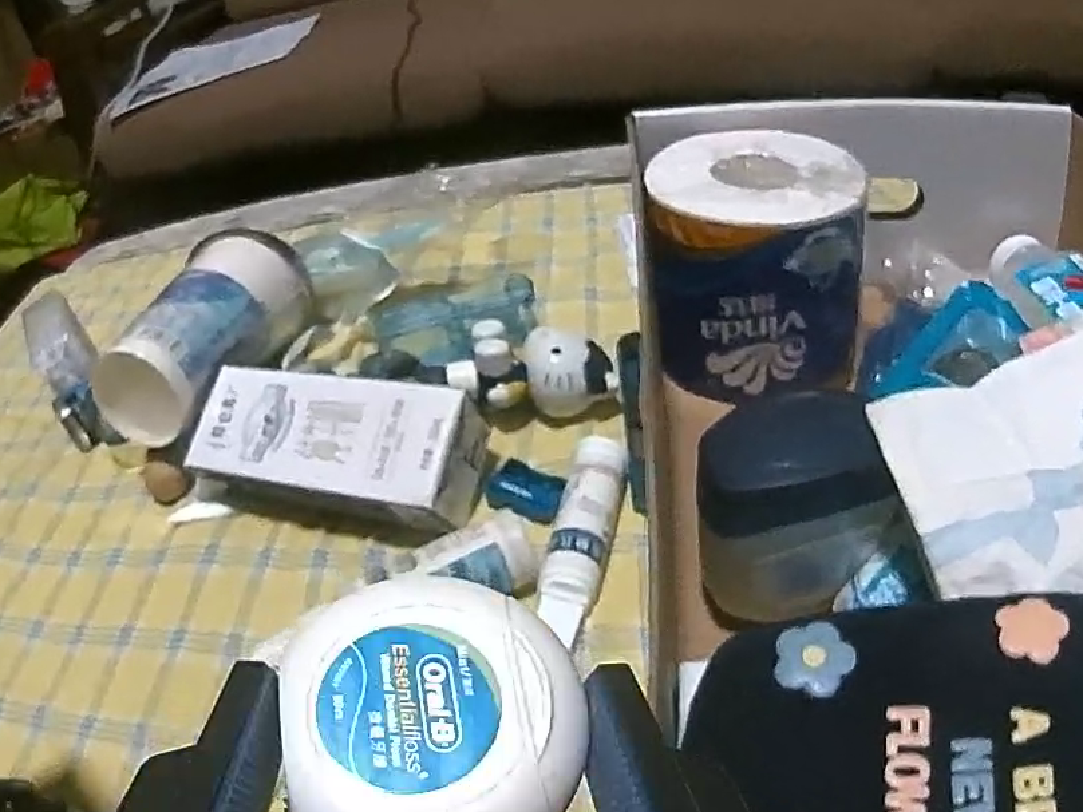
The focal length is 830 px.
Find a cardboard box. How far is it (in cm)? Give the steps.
Position in the image: (340, 443)
Opposite edges: (325, 509), (352, 377)
Apparent size = √((352 - 325)² + (509 - 377)²) = 135 px
Actual size ≈ 5.9 cm
Distance = focal length · actual size / apparent size = 830 · 5.9 / 135 = 36.3 cm
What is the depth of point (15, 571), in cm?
39.9
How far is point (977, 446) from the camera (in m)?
0.21
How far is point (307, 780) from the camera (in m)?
0.11
